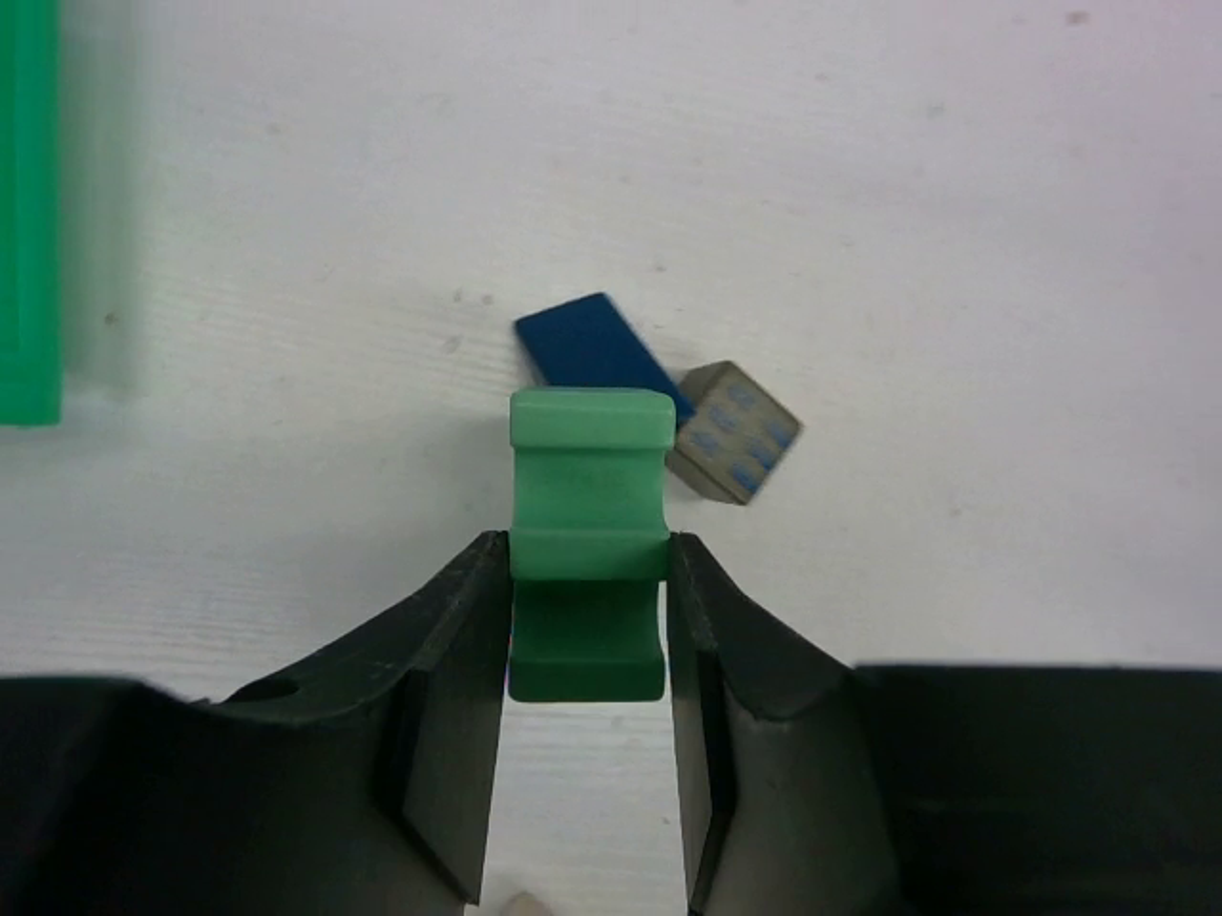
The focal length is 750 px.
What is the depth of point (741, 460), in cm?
20.1
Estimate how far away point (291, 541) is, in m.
0.200
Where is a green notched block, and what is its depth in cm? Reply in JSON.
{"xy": [587, 535], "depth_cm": 14.0}
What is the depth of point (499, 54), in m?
0.212
